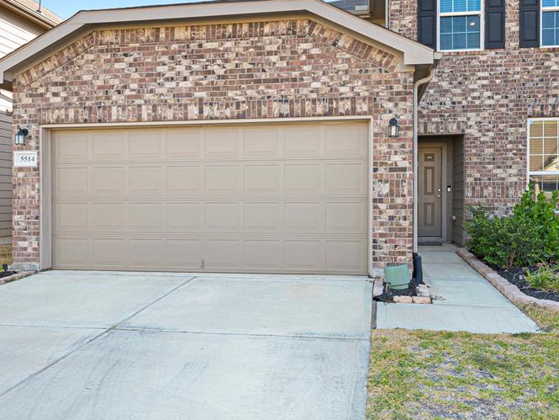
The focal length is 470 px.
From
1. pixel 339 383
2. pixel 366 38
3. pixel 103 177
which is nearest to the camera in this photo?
pixel 339 383

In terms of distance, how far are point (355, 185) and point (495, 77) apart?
172 inches

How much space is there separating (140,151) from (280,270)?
275 cm

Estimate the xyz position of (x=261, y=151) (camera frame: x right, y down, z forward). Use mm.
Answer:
(-245, -862, 6827)

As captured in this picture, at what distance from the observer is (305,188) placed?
6702 millimetres

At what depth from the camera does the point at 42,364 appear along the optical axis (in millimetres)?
3857

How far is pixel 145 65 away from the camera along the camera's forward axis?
6951 millimetres

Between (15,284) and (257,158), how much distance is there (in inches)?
144

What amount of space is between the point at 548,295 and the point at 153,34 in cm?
632

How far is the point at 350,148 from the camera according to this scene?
21.4ft

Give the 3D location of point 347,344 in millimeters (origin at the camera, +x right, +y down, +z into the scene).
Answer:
(592, 1148, 4063)

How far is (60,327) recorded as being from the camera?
15.6 ft

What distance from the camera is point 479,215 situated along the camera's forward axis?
8.24m

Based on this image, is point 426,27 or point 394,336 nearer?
point 394,336

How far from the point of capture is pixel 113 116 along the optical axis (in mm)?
7060

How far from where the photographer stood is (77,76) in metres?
7.15

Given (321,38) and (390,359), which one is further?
(321,38)

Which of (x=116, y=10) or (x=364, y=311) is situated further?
(x=116, y=10)

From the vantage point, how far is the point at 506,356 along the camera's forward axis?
371cm

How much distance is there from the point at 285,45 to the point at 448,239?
18.6 ft

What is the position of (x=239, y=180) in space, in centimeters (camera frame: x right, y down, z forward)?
(-56, -44, 691)

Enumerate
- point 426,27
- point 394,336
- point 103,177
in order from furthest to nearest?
point 426,27 → point 103,177 → point 394,336

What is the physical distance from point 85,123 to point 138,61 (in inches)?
47.8
